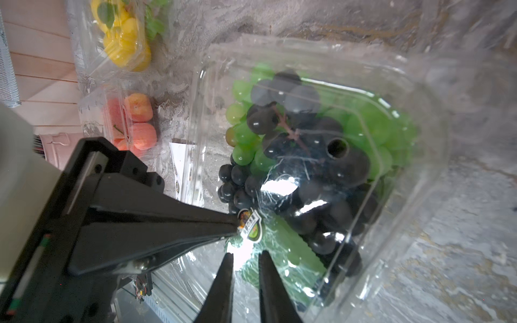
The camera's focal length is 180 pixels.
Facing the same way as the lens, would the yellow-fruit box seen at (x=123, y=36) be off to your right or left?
left

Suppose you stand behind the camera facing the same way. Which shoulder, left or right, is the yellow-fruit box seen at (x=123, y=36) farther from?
right

